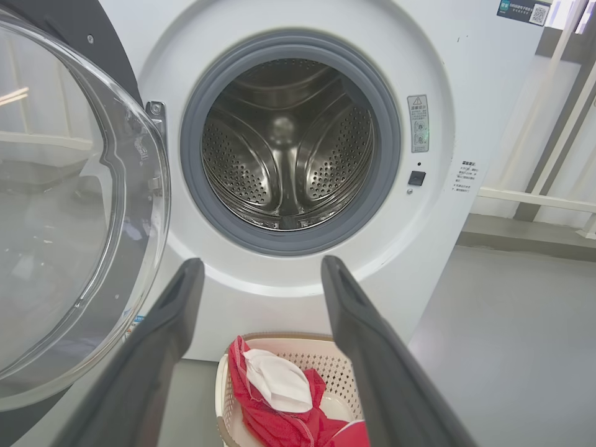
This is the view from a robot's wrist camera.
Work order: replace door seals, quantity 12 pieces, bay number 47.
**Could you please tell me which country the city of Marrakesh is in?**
Morocco

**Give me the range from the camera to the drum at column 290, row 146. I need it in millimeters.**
around 782 mm

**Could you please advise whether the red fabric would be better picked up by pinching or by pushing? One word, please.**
Pinching

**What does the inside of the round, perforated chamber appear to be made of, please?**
Shiny metal

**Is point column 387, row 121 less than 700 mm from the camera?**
yes

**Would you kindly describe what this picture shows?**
A front-loading washing machine stands with its door open above a light-coloured basket holding red and white fabric, with two dark gripper fingers in the foreground.

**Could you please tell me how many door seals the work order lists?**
12 pieces

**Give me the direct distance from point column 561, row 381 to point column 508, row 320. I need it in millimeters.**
around 217 mm

